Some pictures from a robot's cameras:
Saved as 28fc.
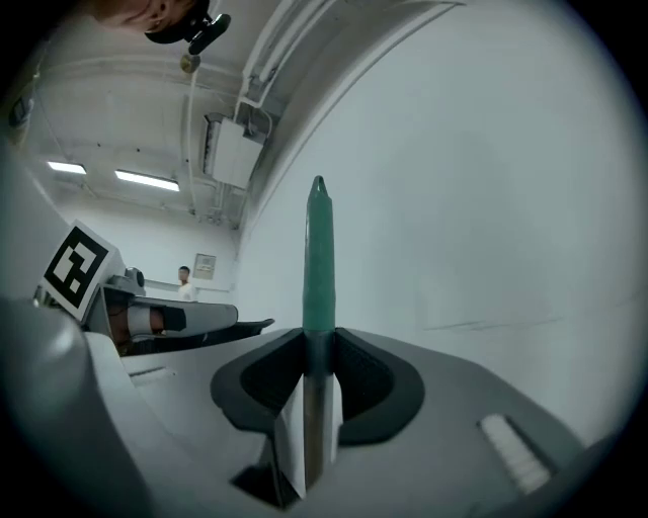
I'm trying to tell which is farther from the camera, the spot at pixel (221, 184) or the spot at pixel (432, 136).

the spot at pixel (221, 184)

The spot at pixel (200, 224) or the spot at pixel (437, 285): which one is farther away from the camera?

the spot at pixel (200, 224)

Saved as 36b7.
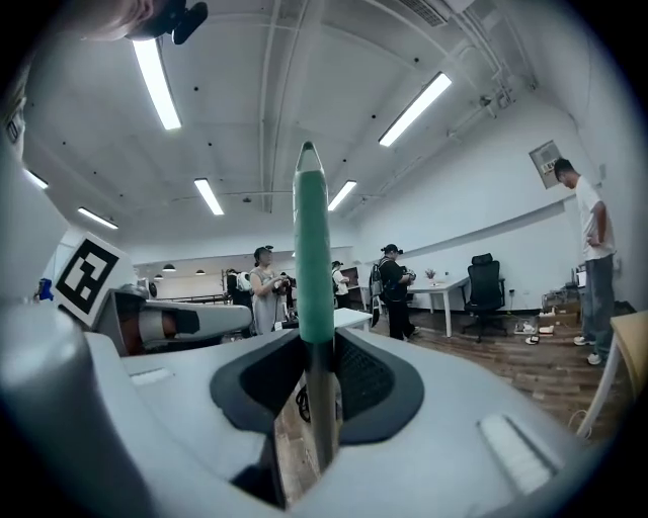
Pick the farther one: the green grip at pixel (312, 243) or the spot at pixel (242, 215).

the spot at pixel (242, 215)

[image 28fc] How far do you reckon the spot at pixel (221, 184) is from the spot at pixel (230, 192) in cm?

approximately 26.5 cm

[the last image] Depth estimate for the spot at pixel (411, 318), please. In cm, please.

approximately 294.8 cm

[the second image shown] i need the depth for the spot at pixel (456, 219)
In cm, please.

approximately 220.7 cm

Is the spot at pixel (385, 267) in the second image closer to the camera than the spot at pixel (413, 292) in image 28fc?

no

